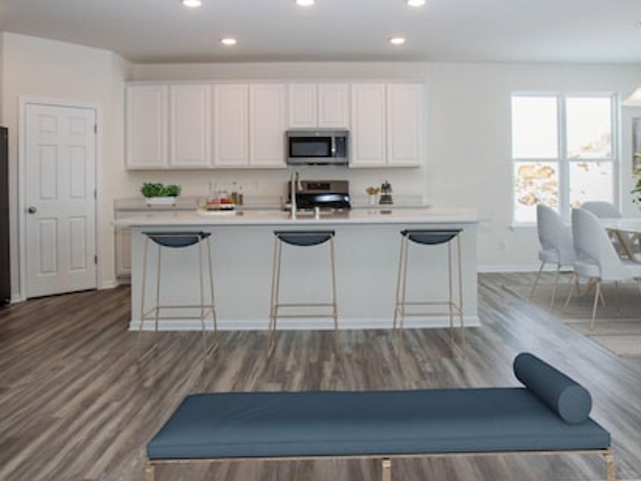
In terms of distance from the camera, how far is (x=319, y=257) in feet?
15.3

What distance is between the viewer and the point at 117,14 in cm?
532

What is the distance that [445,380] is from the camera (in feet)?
11.1

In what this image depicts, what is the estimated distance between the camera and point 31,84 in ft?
20.2

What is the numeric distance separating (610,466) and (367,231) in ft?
9.64

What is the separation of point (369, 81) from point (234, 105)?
1624 mm

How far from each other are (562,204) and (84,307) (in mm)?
5819

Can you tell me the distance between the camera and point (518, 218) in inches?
298

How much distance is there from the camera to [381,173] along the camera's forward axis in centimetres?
731

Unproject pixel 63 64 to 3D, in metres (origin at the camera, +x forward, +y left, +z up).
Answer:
(6.37, 2.74, 1.88)

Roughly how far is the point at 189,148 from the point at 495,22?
3705mm

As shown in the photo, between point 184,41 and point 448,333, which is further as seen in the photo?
point 184,41

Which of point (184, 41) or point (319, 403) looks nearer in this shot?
point (319, 403)

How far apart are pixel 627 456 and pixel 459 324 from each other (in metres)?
2.34

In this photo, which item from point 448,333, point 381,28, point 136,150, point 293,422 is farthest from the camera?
point 136,150

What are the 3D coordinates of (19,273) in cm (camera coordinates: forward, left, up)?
(608, 303, -33)

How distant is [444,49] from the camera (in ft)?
21.6

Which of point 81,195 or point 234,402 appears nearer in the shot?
point 234,402

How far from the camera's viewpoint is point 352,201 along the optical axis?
7.29 m

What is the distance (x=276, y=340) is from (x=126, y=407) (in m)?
1.46

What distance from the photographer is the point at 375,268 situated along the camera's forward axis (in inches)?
185

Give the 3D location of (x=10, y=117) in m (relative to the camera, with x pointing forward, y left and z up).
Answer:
(5.99, 3.09, 1.23)

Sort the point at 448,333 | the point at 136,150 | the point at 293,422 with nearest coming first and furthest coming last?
the point at 293,422
the point at 448,333
the point at 136,150
